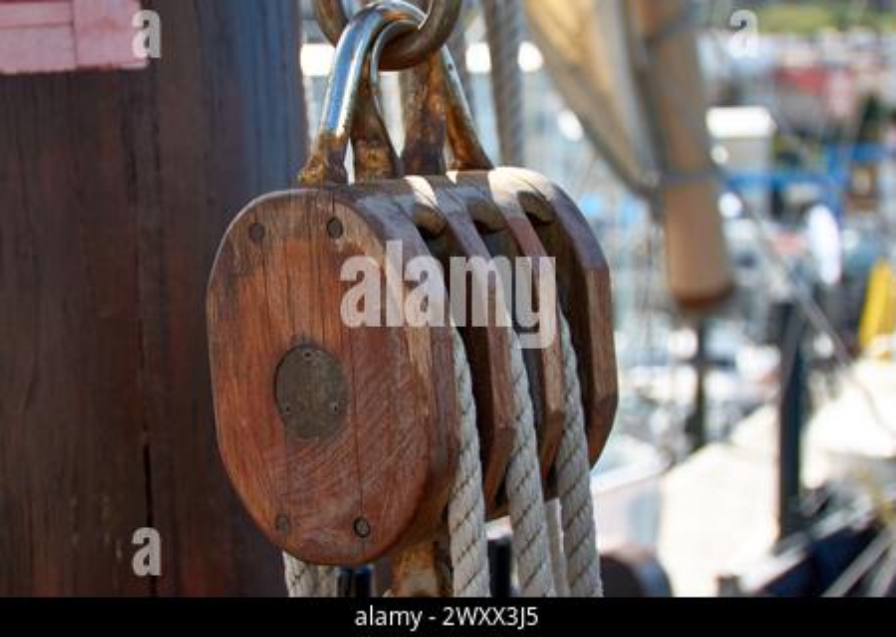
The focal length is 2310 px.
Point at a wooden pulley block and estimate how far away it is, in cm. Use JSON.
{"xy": [472, 243], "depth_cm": 144.0}
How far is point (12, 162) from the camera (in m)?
1.788
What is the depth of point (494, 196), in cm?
150.7
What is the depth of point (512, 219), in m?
1.492
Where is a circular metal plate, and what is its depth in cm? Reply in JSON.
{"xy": [311, 393], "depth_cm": 144.0}
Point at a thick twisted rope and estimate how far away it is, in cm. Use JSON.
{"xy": [576, 484], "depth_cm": 151.2}
